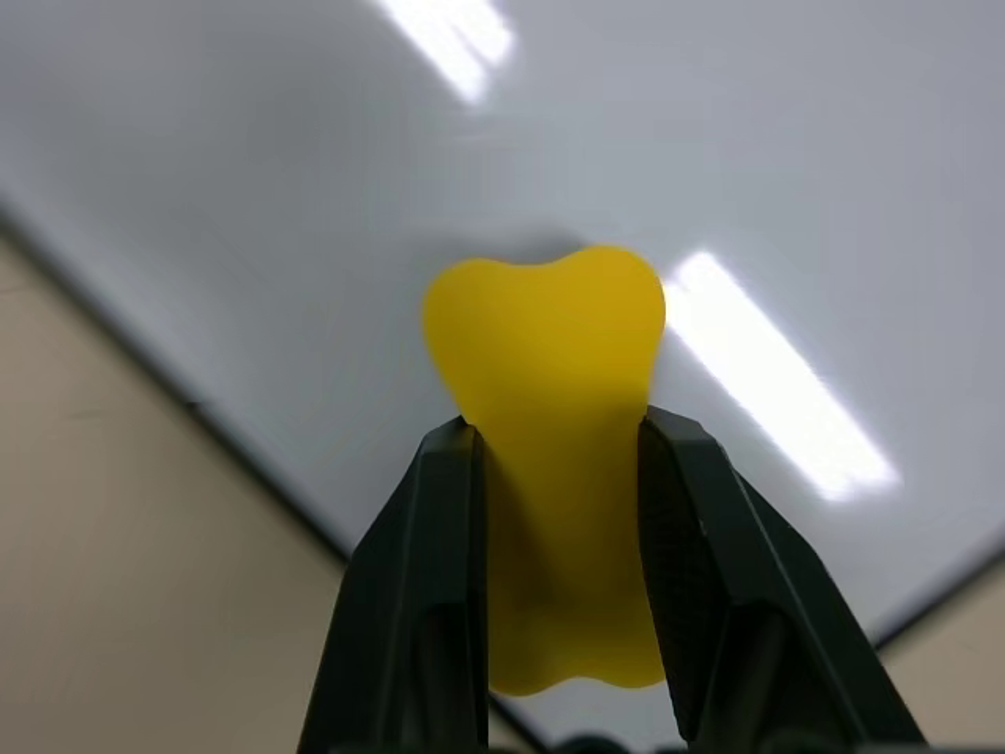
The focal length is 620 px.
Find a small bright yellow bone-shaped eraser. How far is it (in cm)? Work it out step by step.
Location: (542, 349)
Opposite edges: (540, 266), (568, 677)
Size in pixels = sqrt((568 - 540)^2 + (677 - 266)^2) = 412 px
Actual size ≈ 6.2 cm
Depth = focal length * actual size / size in pixels = 620 * 6.2 / 412 = 9.3 cm
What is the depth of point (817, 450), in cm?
11.5
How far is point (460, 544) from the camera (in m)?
0.067
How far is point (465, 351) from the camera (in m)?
0.088
